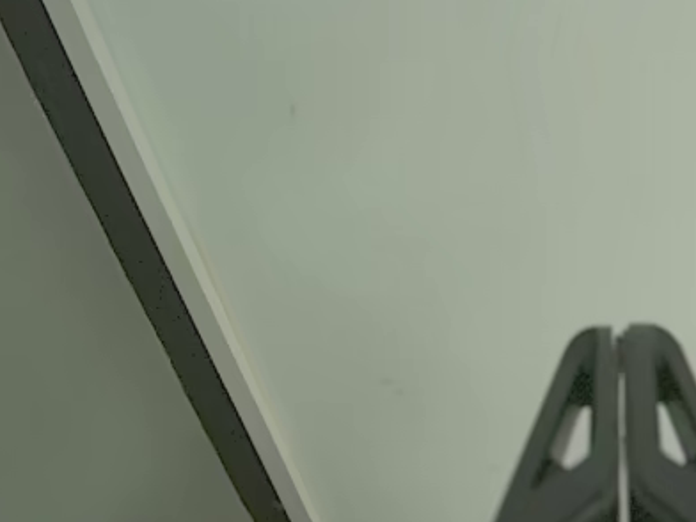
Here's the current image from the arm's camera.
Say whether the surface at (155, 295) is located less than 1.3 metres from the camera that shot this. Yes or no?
yes
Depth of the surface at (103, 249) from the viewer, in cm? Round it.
It's about 83 centimetres away.
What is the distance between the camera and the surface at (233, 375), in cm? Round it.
It's roughly 86 centimetres from the lens.
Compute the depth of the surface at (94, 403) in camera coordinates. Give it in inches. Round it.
The depth is 31 inches.
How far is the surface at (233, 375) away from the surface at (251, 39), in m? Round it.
About 0.33 metres apart.
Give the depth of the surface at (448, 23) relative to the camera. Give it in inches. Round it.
25 inches from the camera.
